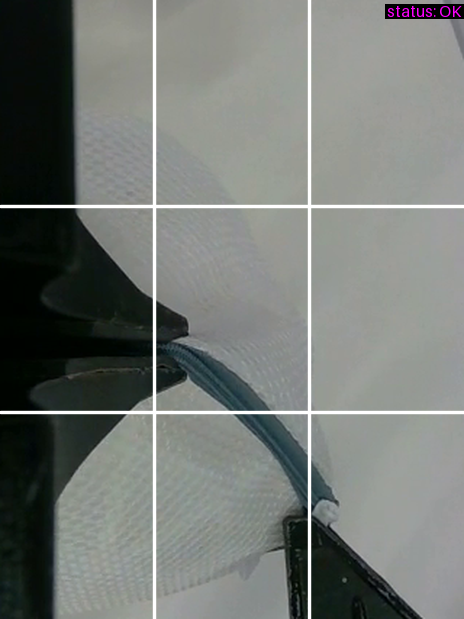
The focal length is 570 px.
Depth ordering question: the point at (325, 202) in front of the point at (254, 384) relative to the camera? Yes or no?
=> No.
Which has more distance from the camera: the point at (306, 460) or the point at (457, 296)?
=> point at (457, 296)
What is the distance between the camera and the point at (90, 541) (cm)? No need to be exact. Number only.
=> 16
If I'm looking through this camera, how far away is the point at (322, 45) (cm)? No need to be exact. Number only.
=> 45
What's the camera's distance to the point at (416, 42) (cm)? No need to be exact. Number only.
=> 50
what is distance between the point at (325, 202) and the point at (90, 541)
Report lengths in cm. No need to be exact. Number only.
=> 35
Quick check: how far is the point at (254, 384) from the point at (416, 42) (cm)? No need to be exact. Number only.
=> 45
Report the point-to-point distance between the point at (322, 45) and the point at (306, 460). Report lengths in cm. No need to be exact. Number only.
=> 36
